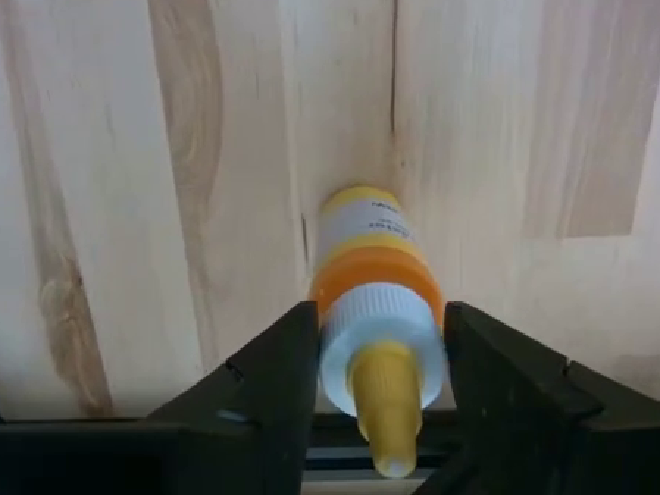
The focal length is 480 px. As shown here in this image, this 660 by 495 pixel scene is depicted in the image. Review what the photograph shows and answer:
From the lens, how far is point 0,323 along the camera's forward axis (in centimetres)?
20.1

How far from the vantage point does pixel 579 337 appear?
19.4cm

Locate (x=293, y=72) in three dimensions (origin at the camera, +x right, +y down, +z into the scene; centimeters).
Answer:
(-1.2, -6.0, 16.4)

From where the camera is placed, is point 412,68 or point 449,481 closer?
point 412,68

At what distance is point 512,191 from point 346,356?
0.354 feet

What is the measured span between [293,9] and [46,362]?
0.174 meters

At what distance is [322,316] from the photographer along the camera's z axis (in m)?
0.109

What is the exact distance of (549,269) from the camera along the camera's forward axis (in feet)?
0.606

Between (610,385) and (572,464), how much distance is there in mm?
15

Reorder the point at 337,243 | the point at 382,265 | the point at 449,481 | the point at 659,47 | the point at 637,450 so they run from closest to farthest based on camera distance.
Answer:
1. the point at 637,450
2. the point at 382,265
3. the point at 337,243
4. the point at 659,47
5. the point at 449,481

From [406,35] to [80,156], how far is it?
0.404 ft

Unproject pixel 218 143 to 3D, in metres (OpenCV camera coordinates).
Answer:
(-0.040, -0.037, 0.173)

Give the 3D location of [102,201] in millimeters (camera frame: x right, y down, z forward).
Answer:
(-85, -17, 181)

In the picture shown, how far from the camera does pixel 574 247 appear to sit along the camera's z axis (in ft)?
0.595

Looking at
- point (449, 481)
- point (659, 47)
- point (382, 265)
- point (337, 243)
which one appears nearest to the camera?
point (382, 265)

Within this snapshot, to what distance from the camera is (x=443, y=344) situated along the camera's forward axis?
10.1 cm

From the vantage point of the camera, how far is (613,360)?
0.198m

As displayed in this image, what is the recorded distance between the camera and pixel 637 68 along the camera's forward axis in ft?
0.522

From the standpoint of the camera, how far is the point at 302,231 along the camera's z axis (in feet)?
0.601

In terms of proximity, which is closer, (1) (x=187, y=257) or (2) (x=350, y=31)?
(2) (x=350, y=31)

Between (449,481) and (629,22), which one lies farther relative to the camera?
(449,481)

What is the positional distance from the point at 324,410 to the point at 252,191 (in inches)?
4.02

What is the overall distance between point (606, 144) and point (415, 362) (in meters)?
0.124
